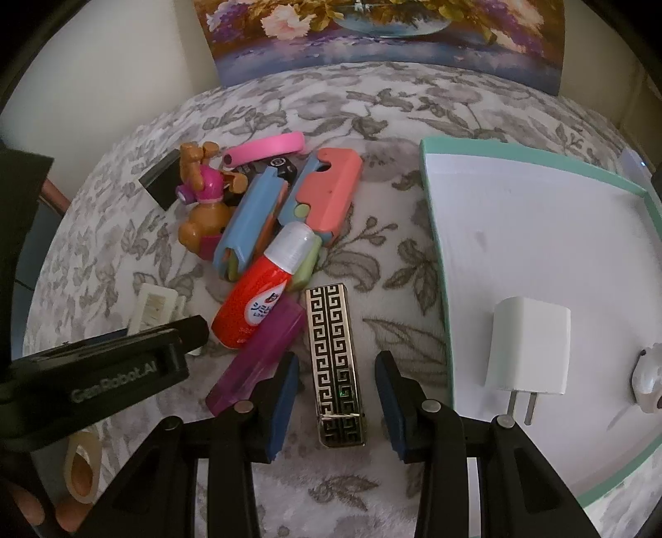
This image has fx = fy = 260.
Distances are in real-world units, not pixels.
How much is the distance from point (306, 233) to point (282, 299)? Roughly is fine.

0.04 meters

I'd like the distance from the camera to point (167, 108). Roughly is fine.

0.38 meters

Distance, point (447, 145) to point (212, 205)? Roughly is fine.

0.16 meters

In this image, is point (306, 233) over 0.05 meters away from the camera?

Yes

